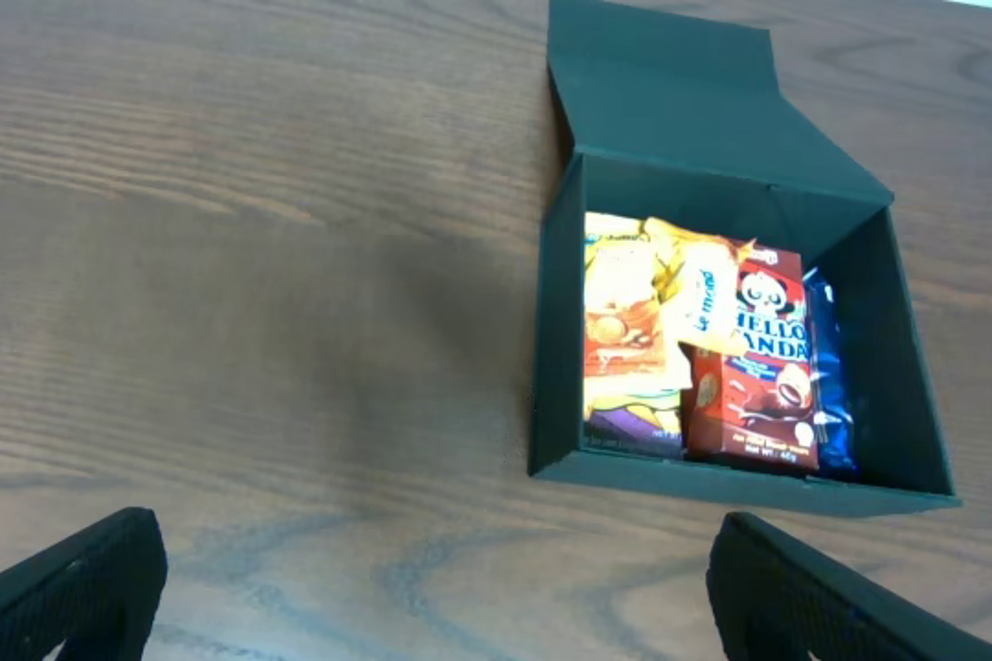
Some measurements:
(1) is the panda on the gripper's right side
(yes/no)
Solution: Yes
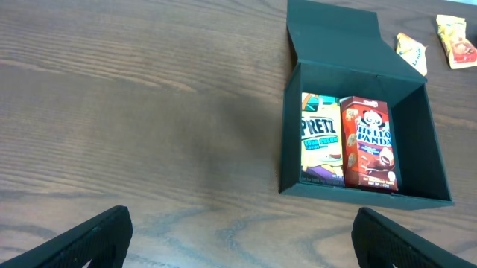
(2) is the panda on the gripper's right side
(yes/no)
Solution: Yes
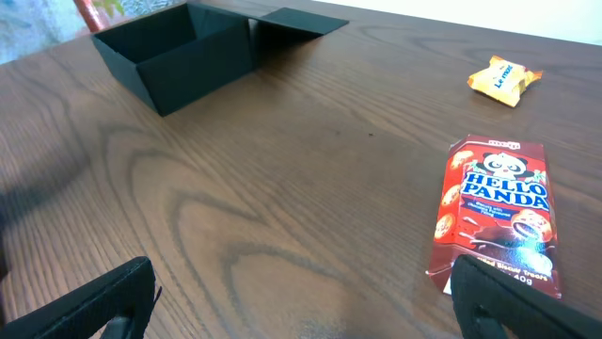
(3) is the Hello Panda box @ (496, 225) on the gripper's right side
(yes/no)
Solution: Yes
